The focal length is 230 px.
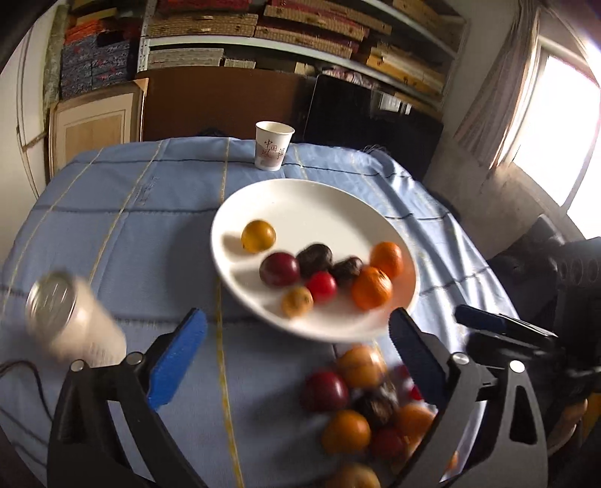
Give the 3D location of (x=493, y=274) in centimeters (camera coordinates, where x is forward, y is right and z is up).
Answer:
(34.8, 40.6, -5.7)

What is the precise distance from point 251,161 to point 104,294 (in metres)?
0.361

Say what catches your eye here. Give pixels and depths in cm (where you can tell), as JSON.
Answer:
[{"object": "paper cup", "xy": [273, 150], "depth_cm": 39.1}, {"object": "small brown fruit", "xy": [297, 301], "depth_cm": 20.3}, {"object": "small red fruit", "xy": [321, 286], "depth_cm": 21.8}, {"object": "blue tablecloth", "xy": [132, 233], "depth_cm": 24.1}, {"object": "pale drink can", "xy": [71, 323]}, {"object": "white plate", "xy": [263, 195], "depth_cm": 31.5}]

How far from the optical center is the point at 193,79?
0.822 meters

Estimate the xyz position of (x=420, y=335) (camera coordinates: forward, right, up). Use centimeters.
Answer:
(8.1, 5.1, -3.6)

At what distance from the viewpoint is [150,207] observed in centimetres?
28.1

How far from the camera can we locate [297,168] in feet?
1.499

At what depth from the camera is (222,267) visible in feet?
0.672

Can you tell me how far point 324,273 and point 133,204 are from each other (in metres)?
0.288

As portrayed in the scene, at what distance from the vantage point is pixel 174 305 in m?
0.199

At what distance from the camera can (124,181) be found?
30.6cm

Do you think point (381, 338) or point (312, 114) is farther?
point (312, 114)

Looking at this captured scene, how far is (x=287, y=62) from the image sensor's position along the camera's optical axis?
953 mm

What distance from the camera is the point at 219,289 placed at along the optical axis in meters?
0.225

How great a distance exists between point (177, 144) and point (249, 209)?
0.962ft

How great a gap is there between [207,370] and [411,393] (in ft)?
0.652

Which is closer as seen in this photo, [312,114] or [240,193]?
[240,193]

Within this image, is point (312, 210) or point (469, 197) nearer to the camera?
point (312, 210)
